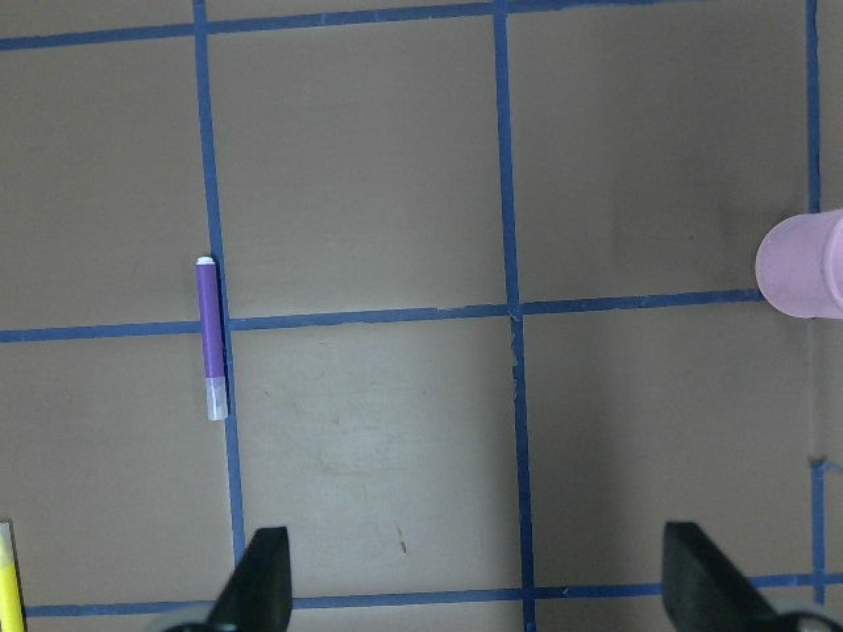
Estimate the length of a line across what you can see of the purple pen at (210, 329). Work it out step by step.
Real size ≈ 13.4 cm
Edges: (205, 257), (218, 419)
Size in the image = √((218 − 205)² + (419 − 257)²) = 163 px
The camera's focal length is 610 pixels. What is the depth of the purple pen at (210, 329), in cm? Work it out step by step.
Depth = focal length × real size ÷ size in the image = 610 × 13.4 ÷ 163 = 50.1 cm
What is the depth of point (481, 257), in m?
0.496
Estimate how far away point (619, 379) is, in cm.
50.0
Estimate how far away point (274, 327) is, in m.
0.504
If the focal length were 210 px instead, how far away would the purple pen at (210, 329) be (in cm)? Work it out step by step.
Depth = focal length × real size ÷ size in the image = 210 × 13.4 ÷ 163 = 17.3 cm
